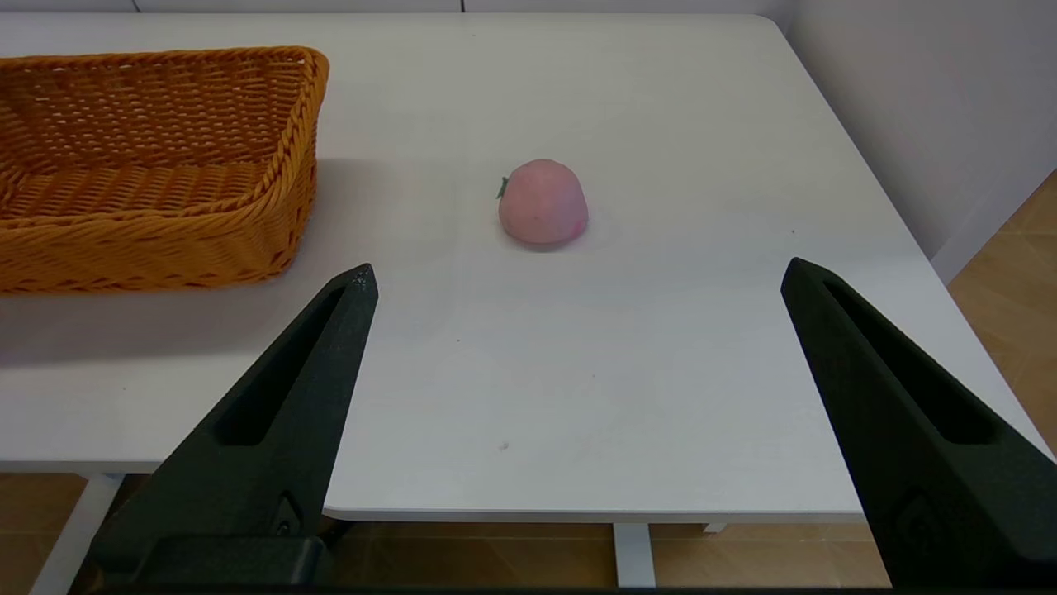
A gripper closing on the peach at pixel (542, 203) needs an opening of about 7 cm.
